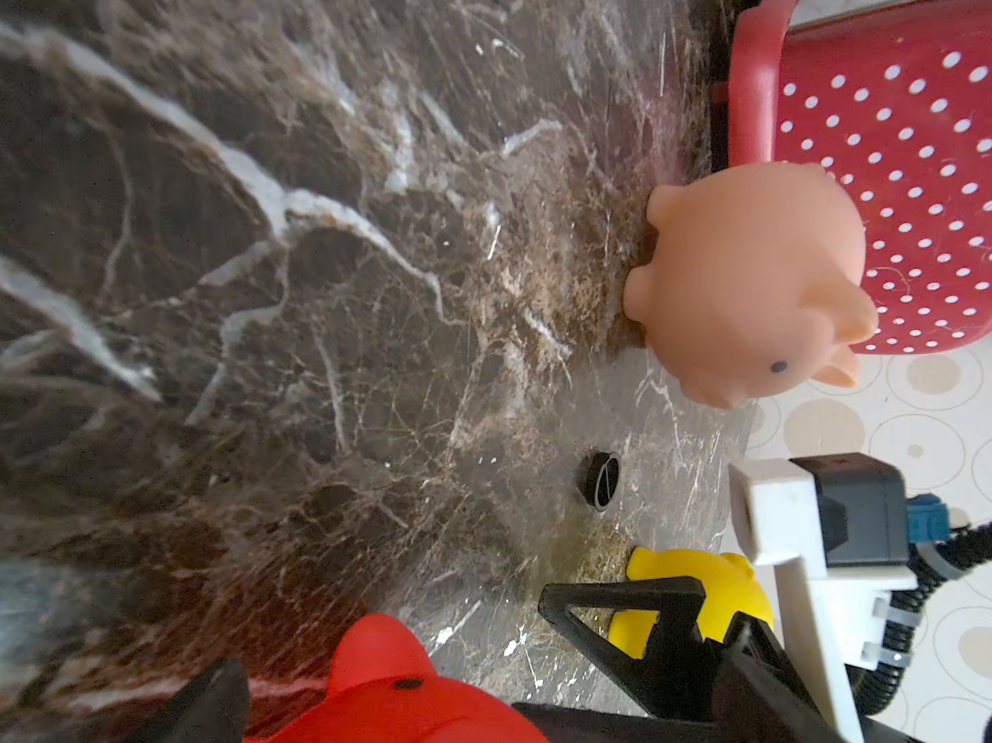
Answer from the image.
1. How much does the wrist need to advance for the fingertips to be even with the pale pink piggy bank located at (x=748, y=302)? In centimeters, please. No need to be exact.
Estimated 16 cm.
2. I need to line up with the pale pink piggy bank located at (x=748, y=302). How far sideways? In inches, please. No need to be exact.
Should be 5 in right.
